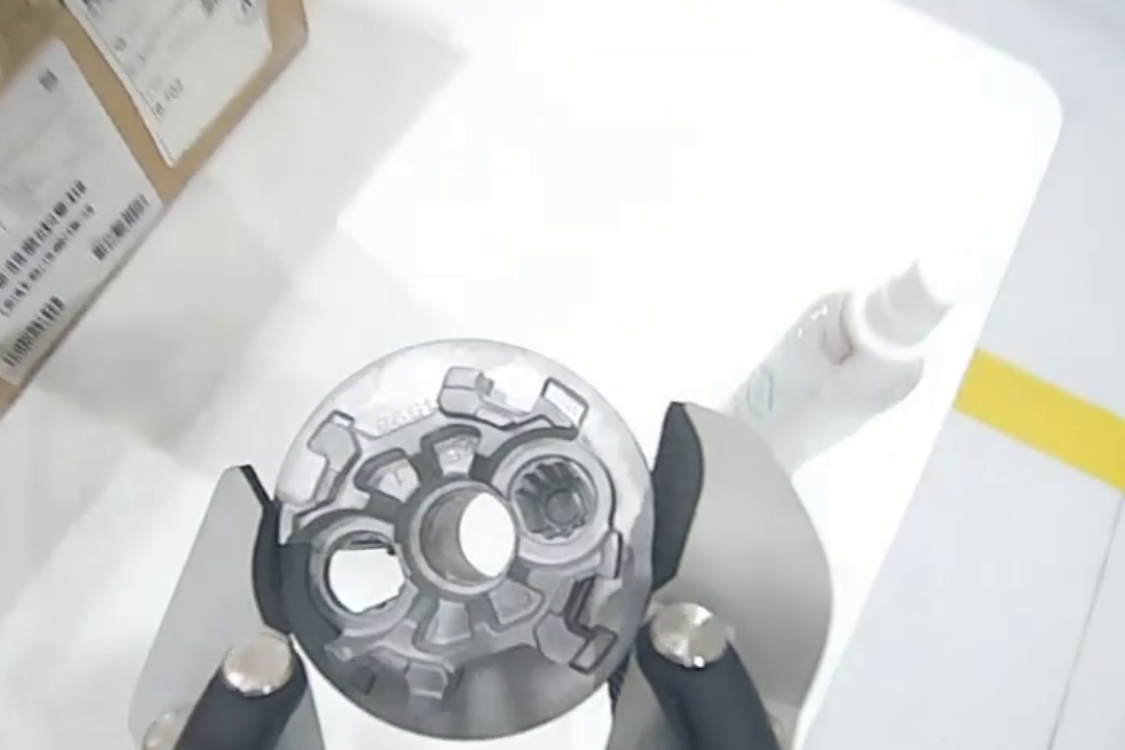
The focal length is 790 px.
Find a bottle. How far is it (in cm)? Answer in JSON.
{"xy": [829, 362], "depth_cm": 22.2}
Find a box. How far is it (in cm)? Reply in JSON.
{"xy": [18, 63], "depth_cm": 24.4}
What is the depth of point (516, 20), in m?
0.378
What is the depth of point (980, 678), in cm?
88.5
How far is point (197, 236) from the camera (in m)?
0.346
